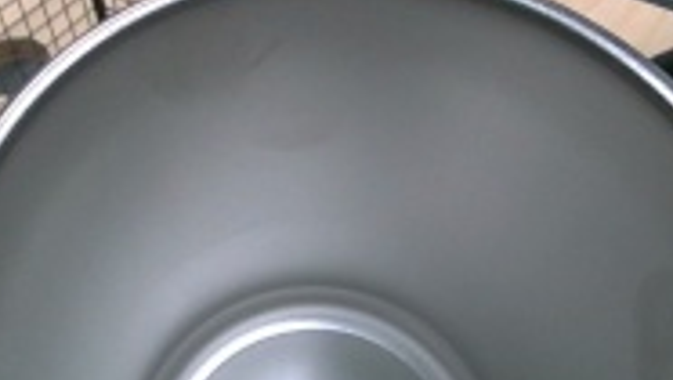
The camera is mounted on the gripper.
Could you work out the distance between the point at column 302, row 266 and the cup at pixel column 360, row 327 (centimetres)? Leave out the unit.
1.3
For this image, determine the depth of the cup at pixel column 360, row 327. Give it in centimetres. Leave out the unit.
12.3
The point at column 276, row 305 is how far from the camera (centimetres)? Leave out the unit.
12.2
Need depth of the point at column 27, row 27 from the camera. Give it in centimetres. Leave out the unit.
48.5
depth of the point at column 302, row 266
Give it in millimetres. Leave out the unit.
121
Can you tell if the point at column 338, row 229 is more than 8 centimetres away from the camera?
Yep
